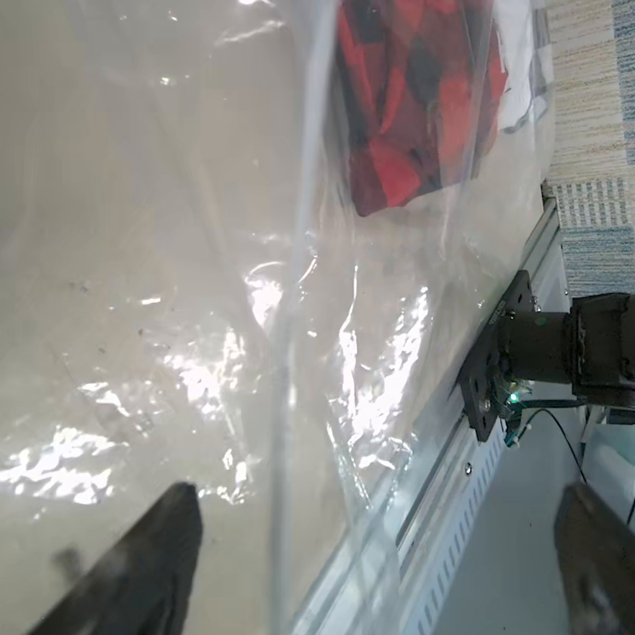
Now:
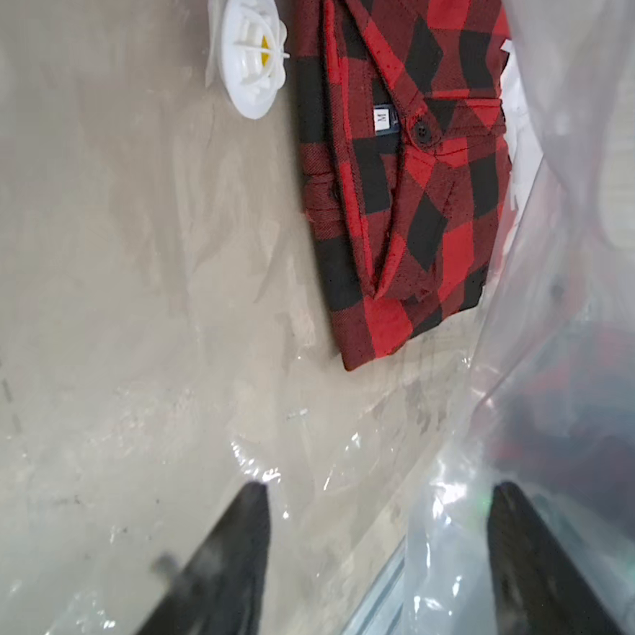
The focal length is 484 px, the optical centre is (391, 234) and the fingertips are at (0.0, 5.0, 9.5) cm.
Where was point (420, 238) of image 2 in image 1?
[417, 80]
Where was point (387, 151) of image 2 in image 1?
out of view
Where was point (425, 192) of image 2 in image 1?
[418, 32]
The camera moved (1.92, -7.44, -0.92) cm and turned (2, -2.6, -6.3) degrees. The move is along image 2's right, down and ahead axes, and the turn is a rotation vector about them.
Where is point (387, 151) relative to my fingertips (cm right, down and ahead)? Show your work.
Same point in image 1: out of view, so can't triangulate
Depth by eye ≈ 27.9 cm
Right of the camera ≈ -0.2 cm
Down from the camera ≈ -4.5 cm
From the fingertips = (right, down, depth) - fingertips = (-0.2, -4.5, 27.9) - (0.0, 5.0, 9.5) = (-0.2, -9.5, 18.4) cm
Between the fingers? no
